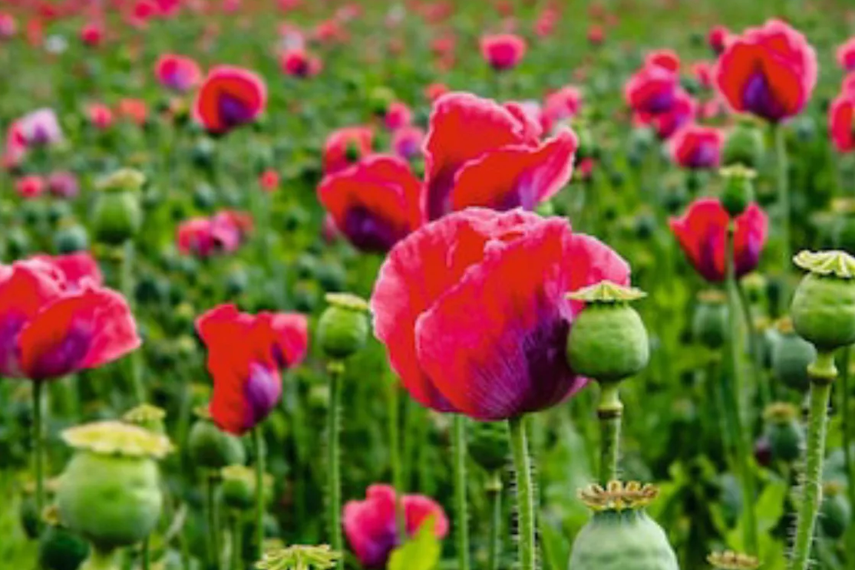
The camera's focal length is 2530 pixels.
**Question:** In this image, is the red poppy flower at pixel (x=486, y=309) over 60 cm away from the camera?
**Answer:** Yep.

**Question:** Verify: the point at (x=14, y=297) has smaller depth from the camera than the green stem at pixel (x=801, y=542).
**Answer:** Nope.

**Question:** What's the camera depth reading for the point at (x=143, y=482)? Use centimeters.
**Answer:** 88.0 cm.

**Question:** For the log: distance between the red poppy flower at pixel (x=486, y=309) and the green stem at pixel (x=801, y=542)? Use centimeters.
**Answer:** 15.4 cm.

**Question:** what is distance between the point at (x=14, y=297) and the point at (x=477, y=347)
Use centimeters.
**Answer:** 39.0 cm.

